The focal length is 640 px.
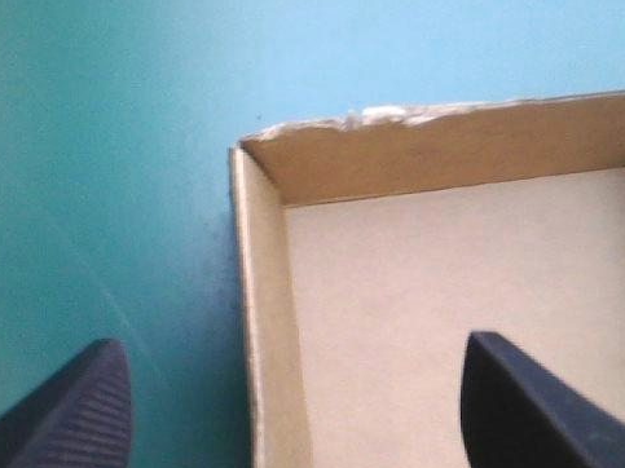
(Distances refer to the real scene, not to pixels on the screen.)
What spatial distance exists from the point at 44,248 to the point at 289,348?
0.421 ft

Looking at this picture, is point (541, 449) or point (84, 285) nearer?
point (541, 449)

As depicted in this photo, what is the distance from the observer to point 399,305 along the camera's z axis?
1.021 feet

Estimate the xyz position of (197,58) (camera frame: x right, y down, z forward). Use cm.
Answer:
(-5.8, -8.8, 31.7)

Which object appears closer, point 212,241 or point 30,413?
point 30,413

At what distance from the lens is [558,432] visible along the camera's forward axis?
84mm

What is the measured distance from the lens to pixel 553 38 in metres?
0.33

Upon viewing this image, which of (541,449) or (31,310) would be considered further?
(31,310)

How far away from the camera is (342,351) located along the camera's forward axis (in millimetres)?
306

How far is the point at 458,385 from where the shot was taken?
1.016 ft

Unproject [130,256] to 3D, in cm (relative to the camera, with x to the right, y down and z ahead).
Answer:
(-8.7, 1.1, 30.3)

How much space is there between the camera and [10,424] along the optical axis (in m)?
0.09

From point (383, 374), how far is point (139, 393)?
11.4 cm

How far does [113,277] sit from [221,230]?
5.5 centimetres

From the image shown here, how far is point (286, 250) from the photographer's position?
0.30 meters

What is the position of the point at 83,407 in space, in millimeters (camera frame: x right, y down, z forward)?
(-34, 26, 95)

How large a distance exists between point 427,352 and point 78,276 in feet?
0.56

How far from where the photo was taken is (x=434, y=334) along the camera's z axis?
311 millimetres

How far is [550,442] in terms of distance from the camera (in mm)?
86

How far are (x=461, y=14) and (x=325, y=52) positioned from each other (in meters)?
0.07

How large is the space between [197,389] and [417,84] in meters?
0.18
